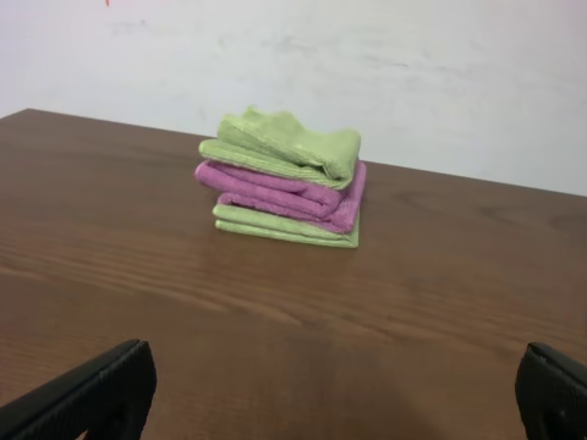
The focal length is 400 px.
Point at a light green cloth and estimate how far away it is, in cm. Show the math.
Location: (264, 144)
Endpoints: (219, 130), (356, 160)
Apparent size = √((356 - 219)² + (160 - 130)²) = 140 px
Real size ≈ 14.3 cm
Depth = focal length × real size / apparent size = 400 × 14.3 / 140 = 40.9 cm
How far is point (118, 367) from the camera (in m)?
0.081
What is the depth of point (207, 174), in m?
0.404
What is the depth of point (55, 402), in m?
0.065
